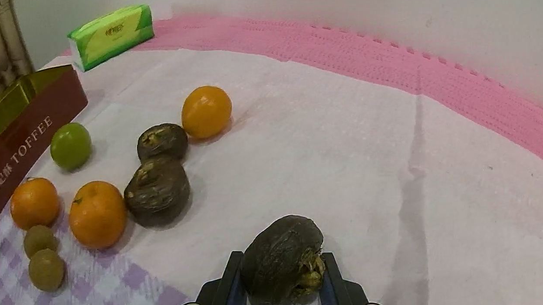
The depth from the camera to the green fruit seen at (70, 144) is fifteen centimetres.
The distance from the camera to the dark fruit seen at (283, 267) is ten centimetres.
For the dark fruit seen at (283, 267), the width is three centimetres.
